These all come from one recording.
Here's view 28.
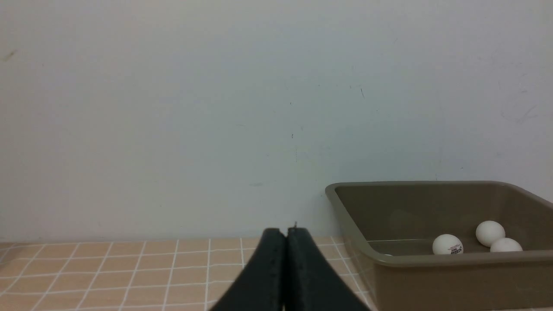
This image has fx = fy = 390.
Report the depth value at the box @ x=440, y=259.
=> 15.5in.
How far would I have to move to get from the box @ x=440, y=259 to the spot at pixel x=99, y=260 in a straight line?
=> 17.4in.
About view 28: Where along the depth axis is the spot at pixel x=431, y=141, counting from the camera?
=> 23.8in.
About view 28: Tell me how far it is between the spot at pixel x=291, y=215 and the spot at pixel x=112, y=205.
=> 10.8in.
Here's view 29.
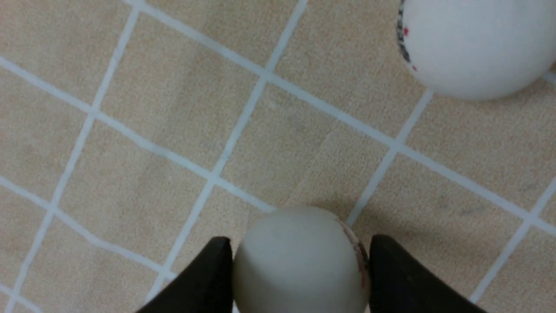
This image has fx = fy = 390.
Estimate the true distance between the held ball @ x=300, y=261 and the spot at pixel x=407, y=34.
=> 2.4in.
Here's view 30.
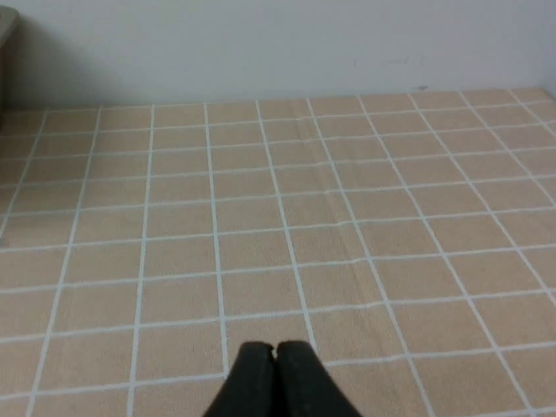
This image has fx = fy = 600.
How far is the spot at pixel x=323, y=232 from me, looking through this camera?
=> 15.9in.
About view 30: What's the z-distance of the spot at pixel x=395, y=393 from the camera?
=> 11.7in.
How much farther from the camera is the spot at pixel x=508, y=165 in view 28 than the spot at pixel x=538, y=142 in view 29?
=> 19.9in.
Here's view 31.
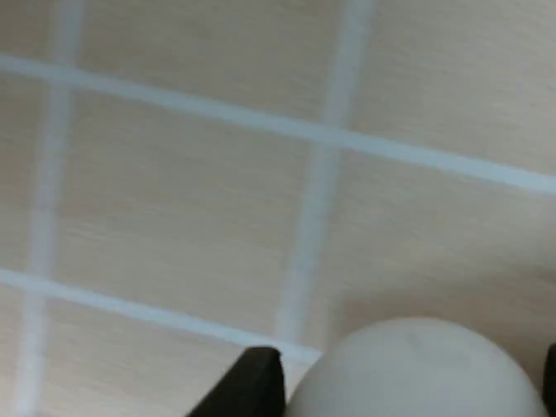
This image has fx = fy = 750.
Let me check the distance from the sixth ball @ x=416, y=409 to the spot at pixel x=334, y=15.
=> 2.3in.
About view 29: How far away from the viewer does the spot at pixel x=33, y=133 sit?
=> 5.4in.
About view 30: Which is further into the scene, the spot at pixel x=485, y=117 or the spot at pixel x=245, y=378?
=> The spot at pixel x=485, y=117.
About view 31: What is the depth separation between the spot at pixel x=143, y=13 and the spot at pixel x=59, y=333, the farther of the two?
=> 0.8in.
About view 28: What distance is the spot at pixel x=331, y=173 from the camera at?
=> 23.9in.
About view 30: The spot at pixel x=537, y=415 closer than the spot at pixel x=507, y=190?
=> Yes.
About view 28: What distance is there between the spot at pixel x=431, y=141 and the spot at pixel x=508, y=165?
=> 5.5in.
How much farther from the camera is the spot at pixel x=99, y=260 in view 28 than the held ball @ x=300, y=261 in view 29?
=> 17.8in.
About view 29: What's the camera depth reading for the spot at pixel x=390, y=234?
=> 5.2in.
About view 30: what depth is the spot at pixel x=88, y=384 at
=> 11.8in.
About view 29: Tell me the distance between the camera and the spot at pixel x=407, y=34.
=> 3.8in.
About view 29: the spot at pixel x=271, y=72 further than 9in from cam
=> No.
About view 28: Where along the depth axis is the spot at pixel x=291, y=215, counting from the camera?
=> 24.5in.
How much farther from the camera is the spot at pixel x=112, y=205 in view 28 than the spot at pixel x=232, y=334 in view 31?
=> 18.2in.
